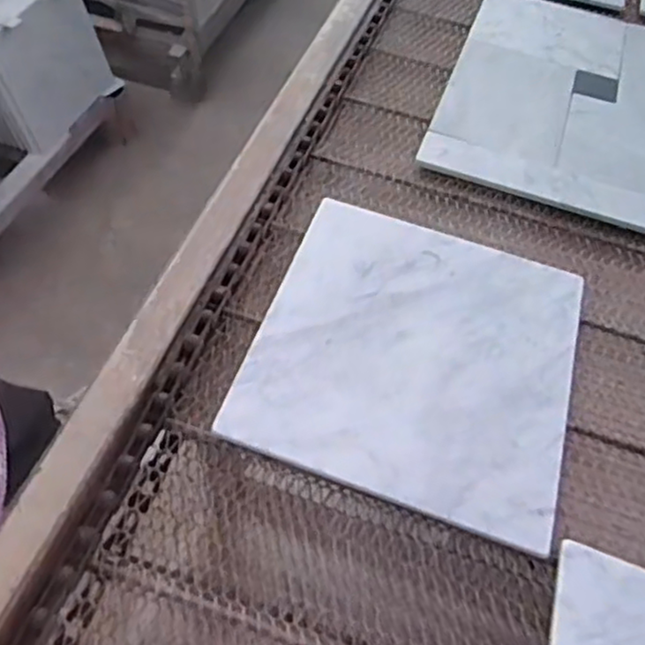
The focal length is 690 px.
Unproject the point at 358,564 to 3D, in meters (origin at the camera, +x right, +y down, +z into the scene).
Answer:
(0.030, 0.192, 0.598)

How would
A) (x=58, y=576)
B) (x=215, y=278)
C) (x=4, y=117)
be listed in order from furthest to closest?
(x=4, y=117) → (x=215, y=278) → (x=58, y=576)

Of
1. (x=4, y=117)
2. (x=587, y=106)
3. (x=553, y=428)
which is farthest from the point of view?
(x=4, y=117)

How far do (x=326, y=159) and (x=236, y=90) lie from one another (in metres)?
1.171

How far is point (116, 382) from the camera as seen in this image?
65.5cm

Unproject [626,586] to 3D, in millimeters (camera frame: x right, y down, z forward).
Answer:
(242, 203, 578)

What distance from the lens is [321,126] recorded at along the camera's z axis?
33.81 inches

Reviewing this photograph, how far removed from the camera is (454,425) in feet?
2.134

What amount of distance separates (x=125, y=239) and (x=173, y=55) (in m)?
0.551

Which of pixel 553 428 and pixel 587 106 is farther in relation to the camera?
pixel 587 106

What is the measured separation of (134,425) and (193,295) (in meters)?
0.144

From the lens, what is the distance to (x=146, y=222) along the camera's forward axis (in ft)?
5.385

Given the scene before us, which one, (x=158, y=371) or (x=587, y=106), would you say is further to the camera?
(x=587, y=106)

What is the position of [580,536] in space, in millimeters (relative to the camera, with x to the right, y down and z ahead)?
(225, 180, 627)

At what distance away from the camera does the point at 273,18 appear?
2126 millimetres

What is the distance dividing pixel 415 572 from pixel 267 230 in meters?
0.375

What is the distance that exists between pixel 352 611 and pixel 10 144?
1389mm

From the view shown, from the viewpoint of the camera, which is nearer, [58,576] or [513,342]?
[58,576]

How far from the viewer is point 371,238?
2.463ft

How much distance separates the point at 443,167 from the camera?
821 millimetres

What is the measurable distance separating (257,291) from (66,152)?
1.136 m

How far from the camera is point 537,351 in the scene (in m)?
0.689

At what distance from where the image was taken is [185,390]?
2.177 feet
